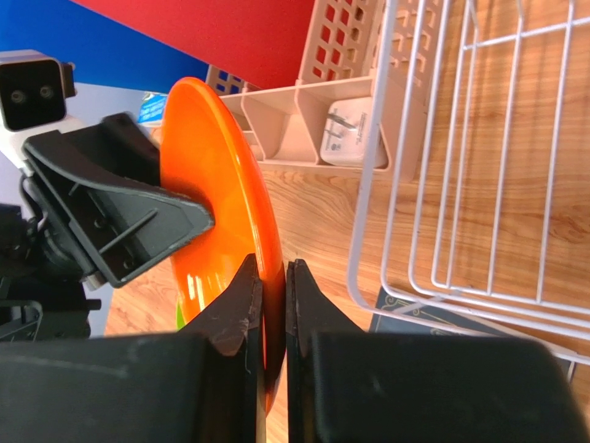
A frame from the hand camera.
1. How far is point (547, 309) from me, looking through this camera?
278 millimeters from the camera.
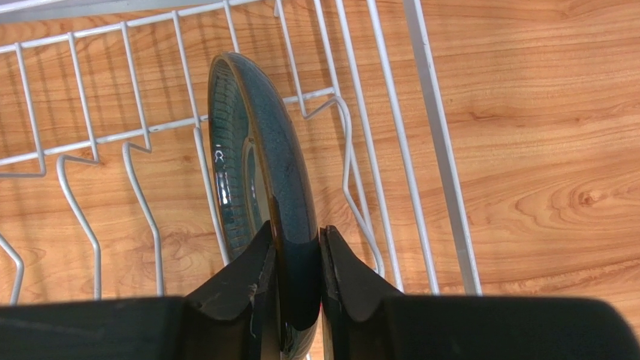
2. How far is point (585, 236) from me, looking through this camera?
263 millimeters from the camera.
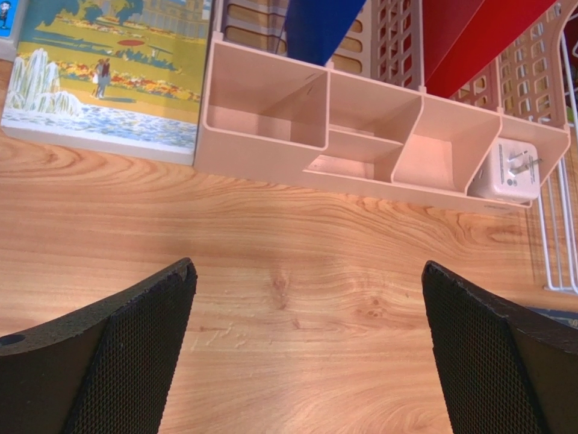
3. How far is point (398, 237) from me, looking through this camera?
373 millimeters from the camera.
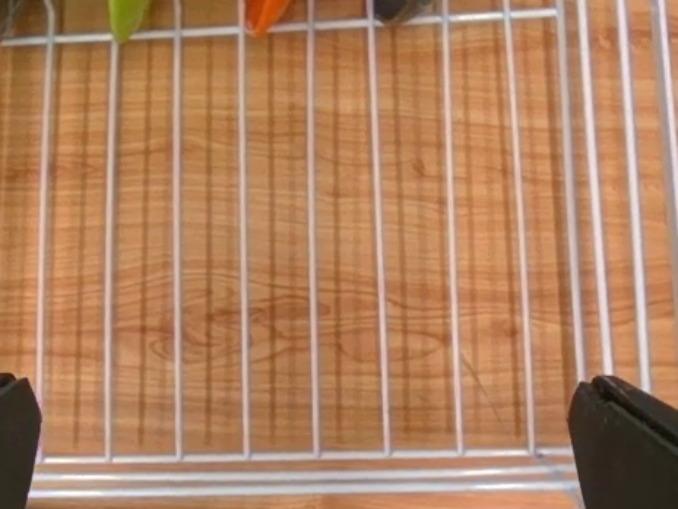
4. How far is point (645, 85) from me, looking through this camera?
439 millimeters from the camera.
